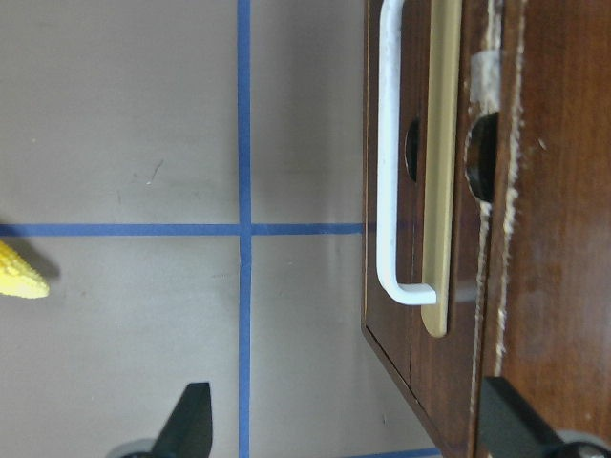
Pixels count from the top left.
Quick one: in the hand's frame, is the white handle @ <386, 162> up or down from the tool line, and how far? 8.4 cm up
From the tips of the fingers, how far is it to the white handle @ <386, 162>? 11.9 cm
